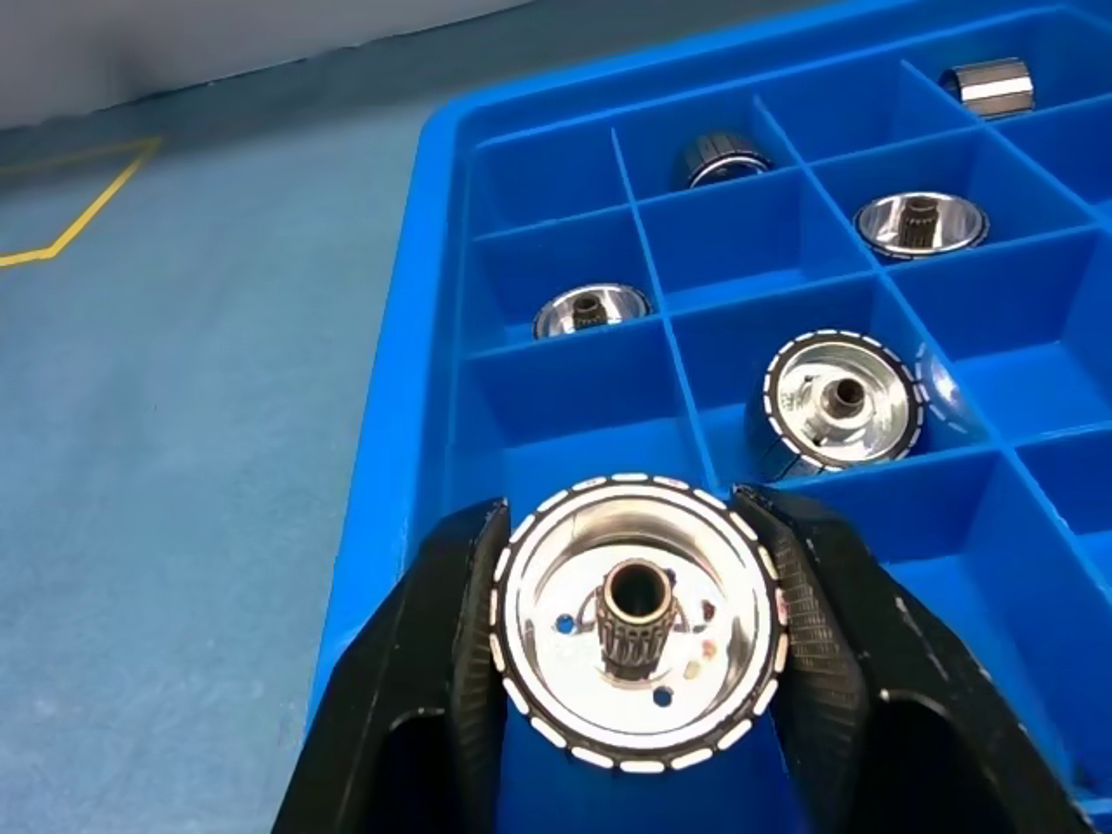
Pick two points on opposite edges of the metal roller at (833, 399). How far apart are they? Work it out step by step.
True span ~ 3.6 cm
Endpoints: (746, 414), (915, 386)
Span in the image = sqrt((915 - 746)**2 + (414 - 386)**2) = 171 px
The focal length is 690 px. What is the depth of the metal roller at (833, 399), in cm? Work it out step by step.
Distance = focal length * true span / span in the image = 690 * 3.6 / 171 = 14.5 cm
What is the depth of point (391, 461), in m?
0.12
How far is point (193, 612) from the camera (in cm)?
18.2
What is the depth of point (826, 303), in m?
0.16
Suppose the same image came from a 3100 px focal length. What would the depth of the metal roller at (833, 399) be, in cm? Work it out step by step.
Distance = focal length * true span / span in the image = 3100 * 3.6 / 171 = 65.3 cm
